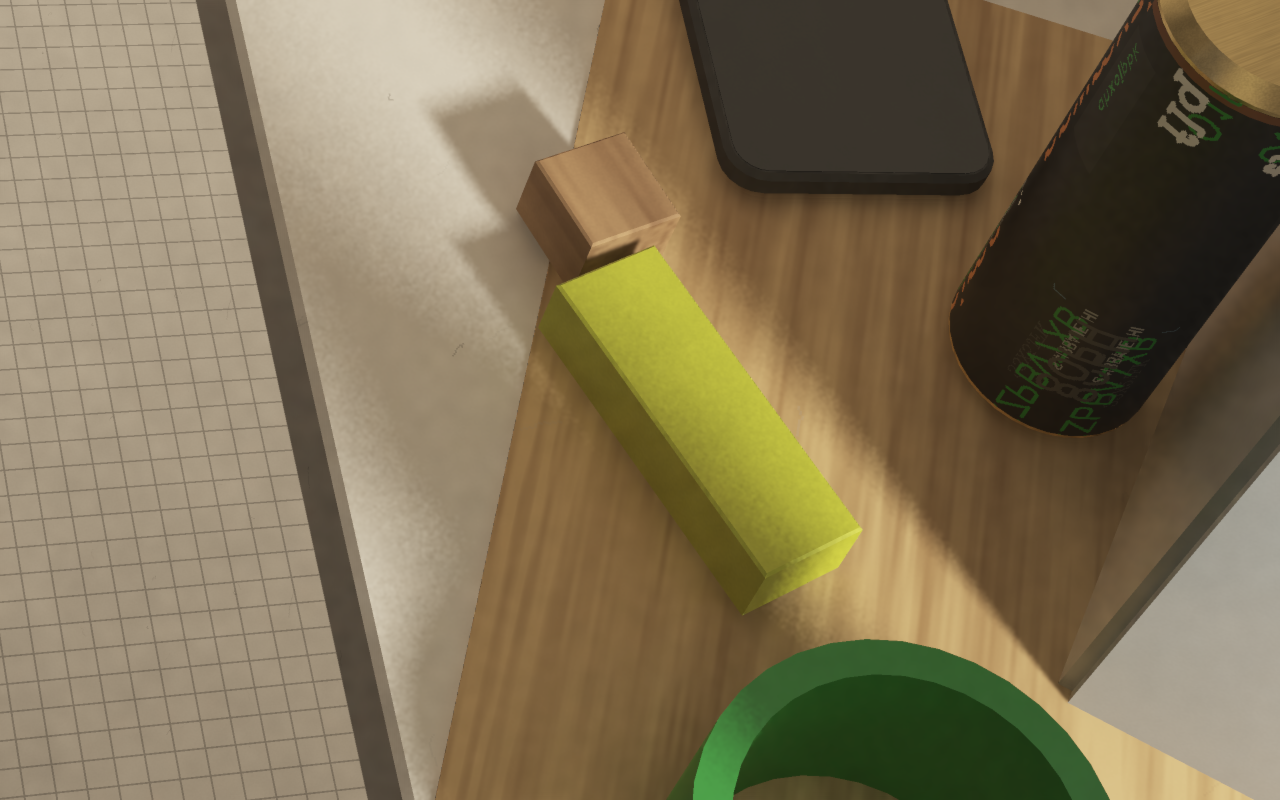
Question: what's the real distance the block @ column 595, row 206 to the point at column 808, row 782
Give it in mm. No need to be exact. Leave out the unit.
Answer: 144

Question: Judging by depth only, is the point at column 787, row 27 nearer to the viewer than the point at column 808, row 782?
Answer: Nope.

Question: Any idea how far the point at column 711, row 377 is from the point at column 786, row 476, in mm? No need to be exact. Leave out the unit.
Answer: 29

